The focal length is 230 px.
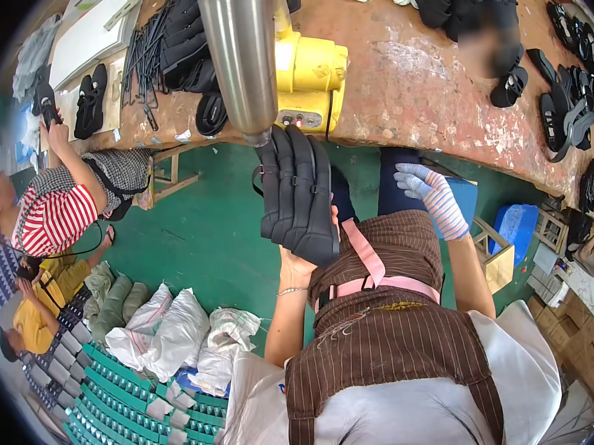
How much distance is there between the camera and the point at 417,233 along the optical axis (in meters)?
0.482

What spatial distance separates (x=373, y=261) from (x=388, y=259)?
0.120ft

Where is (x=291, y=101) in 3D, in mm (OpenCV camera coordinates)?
(-15, -261, 441)

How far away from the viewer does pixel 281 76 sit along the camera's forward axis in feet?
1.052

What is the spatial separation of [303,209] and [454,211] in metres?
0.237

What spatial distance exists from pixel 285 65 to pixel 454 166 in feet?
4.272

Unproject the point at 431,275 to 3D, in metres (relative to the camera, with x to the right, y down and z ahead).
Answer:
(0.269, 0.108, 0.392)

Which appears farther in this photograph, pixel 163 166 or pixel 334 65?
pixel 163 166

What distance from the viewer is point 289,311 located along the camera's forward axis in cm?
38.5

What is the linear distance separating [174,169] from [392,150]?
1029mm

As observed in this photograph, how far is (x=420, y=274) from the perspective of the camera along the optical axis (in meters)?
0.390

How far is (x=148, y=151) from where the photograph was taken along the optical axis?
74.7 centimetres

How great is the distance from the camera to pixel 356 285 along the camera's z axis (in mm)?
398

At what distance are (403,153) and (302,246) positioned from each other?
61.0cm

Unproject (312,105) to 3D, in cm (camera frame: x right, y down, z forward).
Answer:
(2.9, -25.1, 44.5)

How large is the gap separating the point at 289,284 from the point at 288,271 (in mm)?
25

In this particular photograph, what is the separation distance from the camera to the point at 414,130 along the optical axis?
50.6 cm

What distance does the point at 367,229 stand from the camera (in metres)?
0.538

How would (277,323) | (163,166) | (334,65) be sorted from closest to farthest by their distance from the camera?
(334,65) < (277,323) < (163,166)

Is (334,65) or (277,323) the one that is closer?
(334,65)

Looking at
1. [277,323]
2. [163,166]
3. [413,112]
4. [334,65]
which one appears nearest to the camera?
[334,65]

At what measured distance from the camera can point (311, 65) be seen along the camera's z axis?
1.011 ft
